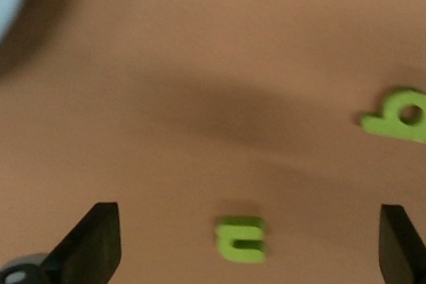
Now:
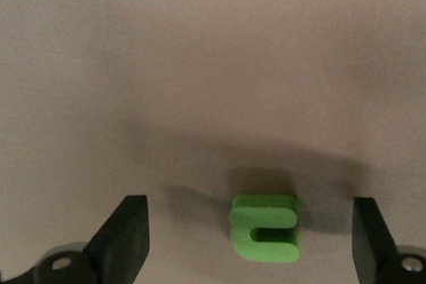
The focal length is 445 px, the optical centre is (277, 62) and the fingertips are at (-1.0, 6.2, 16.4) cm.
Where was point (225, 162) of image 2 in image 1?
[213, 195]
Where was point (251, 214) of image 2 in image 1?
[231, 230]
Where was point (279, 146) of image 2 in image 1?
[250, 185]
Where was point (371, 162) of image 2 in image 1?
[311, 197]
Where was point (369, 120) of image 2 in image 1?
[308, 171]
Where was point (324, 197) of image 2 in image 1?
[280, 220]
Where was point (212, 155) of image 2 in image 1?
[205, 190]
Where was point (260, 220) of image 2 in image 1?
[237, 234]
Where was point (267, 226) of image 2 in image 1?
[242, 238]
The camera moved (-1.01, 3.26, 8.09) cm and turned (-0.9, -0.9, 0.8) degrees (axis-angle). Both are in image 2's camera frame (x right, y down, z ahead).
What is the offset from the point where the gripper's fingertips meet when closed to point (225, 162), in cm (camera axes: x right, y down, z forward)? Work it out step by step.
In image 1: (213, 195)
Lens distortion: small
Corrected for the turn = (213, 195) rotated by (0.9, 0.9, -0.8) degrees = (222, 188)
Disparity in y = 188 − 162 = 26 px
Pixels from centre = 188 − 62 = 126 px
Depth = (focal length × move down − pixels from centre × move ahead) ÷ disparity = (445 × 3.26 − 126 × 8.09) ÷ 26 = (1450.7 − 1019.34) ÷ 26 = 431.36 ÷ 26 = 16.6 cm
Right of the camera = (x − centre x) × depth ÷ focal length = (225 − 277) × 16.6 ÷ 445 = -1.9 cm
Down from the camera = (y − centre y) × depth ÷ focal length = (162 − 62) × 16.6 ÷ 445 = 3.7 cm
Offset = (right, down, depth) − fingertips = (-1.9, 3.7, 16.6) − (-1.0, 6.2, 16.4) = (-0.9, -2.5, 0.2) cm
Between the fingers? no
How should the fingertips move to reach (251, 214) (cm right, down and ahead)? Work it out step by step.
In image 1: (231, 230)
Lens distortion: small
Corrected for the turn = (231, 230) rotated by (0.9, 0.9, -0.8) degrees = (241, 222)
Disparity in x = 241 − 251 = -10 px
Pixels from centre = 241 − 277 = -36 px
Depth = (focal length × move right − pixels from centre × move ahead) ÷ disparity = (445 × (-1.01) − (-36) × 8.09) ÷ (-10) = (-449.45 − (-291.24)) ÷ (-10) = -158.21 ÷ (-10) = 15.8 cm
Right of the camera = (x − centre x) × depth ÷ focal length = (251 − 277) × 15.8 ÷ 445 = -0.9 cm
Down from the camera = (y − centre y) × depth ÷ focal length = (214 − 62) × 15.8 ÷ 445 = 5.4 cm
Offset = (right, down, depth) − fingertips = (-0.9, 5.4, 15.8) − (-1.0, 6.2, 16.4) = (0.1, -0.8, -0.6) cm
Between the fingers? yes
